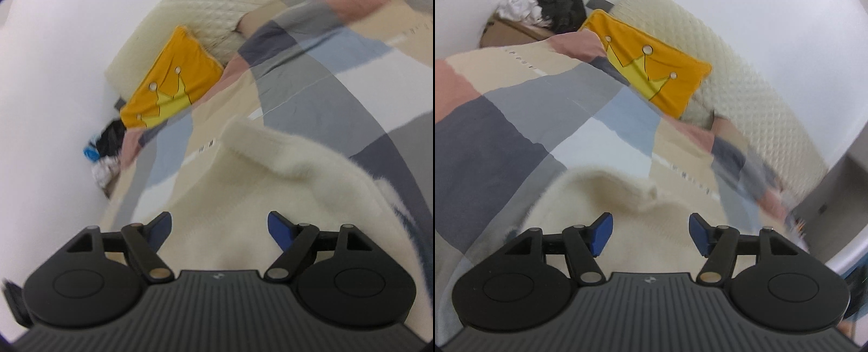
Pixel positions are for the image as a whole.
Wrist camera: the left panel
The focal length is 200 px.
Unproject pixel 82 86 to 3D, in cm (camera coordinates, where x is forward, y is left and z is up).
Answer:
(115.1, 106.2, 61.1)

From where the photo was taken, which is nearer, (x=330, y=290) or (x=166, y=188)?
(x=330, y=290)

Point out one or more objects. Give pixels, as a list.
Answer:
- white wall [40, 108]

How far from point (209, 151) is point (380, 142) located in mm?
341

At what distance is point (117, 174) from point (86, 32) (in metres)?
0.997

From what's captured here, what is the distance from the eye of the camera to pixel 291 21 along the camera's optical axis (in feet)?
1.494

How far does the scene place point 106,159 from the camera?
1142 millimetres

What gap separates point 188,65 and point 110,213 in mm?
704

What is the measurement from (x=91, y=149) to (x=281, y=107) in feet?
4.660

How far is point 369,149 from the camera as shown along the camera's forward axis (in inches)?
7.44

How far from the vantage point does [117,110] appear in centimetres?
130.0

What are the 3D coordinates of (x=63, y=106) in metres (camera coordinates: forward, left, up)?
(1.158, 1.261, 0.480)

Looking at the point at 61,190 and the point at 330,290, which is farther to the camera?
the point at 61,190

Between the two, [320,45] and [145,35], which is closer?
[320,45]

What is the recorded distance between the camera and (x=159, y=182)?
537mm

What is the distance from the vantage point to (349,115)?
23.9cm

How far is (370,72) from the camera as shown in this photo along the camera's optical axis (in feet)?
0.823

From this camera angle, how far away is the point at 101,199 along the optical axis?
1.240m
